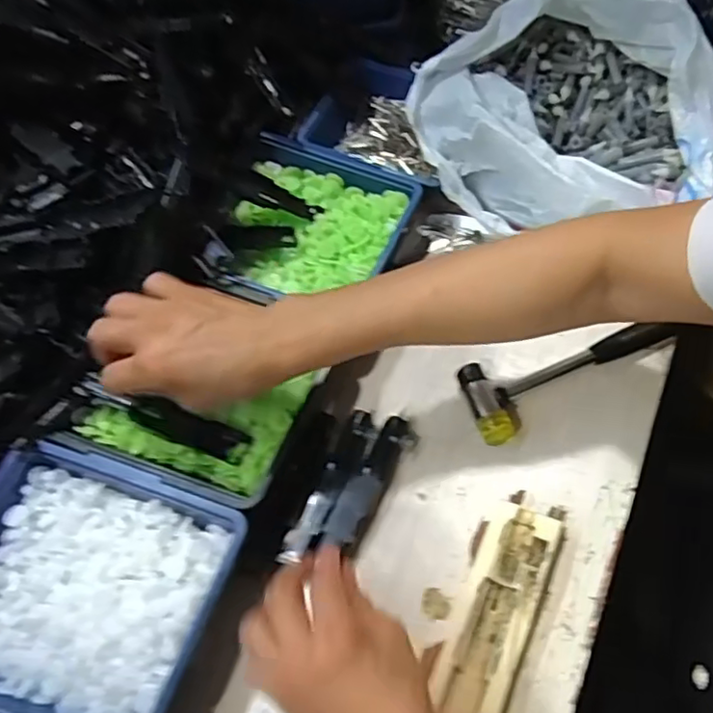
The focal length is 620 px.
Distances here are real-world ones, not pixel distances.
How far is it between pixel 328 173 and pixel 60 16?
0.220 m

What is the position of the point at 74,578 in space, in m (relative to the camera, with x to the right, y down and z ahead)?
(-0.170, 0.137, 0.441)

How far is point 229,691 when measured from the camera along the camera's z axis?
0.435 m

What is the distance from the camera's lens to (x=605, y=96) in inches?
20.51

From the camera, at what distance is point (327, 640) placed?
0.329 metres

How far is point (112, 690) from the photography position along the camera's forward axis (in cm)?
40.6

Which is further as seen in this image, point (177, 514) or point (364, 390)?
point (364, 390)

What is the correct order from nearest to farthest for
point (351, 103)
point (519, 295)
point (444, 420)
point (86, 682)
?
point (519, 295) → point (86, 682) → point (444, 420) → point (351, 103)

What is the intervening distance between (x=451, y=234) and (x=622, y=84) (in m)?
0.209

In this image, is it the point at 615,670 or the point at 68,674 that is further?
the point at 615,670

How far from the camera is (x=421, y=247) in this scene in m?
0.563

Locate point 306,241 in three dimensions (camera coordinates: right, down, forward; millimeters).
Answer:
(-36, -98, 533)

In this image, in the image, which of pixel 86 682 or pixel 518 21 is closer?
pixel 86 682

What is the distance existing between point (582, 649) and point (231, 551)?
22.9cm

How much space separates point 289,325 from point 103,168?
0.233 meters

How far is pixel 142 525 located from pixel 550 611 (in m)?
0.269

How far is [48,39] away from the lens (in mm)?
494

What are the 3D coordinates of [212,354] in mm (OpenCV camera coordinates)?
(-77, -3, 375)

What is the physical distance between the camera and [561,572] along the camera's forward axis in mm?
403

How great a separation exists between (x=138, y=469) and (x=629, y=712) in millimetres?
429

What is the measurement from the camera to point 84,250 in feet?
1.558

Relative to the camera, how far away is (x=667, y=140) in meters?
0.491

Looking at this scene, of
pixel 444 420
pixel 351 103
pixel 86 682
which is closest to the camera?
pixel 86 682
